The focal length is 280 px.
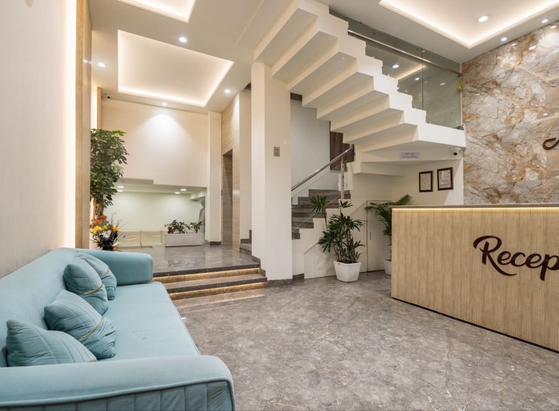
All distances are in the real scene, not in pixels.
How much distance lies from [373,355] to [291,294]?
196 centimetres

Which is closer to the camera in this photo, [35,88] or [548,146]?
[35,88]

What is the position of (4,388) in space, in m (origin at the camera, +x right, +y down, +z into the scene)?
(-0.76, 0.50, 0.78)

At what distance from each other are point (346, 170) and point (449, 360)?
4.17 metres

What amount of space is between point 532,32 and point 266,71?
14.5 ft

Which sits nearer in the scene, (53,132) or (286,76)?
(53,132)

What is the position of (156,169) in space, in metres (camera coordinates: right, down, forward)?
(-3.28, -0.96, 7.50)

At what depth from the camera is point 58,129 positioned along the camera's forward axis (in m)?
2.66

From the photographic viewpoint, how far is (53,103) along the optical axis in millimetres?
2492

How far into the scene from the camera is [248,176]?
6578 millimetres

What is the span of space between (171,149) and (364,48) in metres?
5.65

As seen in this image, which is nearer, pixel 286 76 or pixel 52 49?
pixel 52 49

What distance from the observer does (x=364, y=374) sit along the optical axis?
2150mm

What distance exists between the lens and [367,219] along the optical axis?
6.00 meters

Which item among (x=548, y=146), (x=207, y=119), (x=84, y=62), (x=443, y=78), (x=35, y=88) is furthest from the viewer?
(x=207, y=119)

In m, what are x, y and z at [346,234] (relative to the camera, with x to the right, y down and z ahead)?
(1.26, 0.55, 5.31)

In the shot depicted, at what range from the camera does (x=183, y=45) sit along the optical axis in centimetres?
485

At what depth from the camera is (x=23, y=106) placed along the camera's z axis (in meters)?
1.83

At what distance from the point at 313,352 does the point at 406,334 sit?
1.05m

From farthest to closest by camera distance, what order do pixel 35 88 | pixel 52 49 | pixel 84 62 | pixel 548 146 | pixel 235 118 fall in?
pixel 235 118
pixel 548 146
pixel 84 62
pixel 52 49
pixel 35 88

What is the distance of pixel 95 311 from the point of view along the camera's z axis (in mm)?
1621

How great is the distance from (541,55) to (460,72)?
131cm

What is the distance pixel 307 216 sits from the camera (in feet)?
18.2
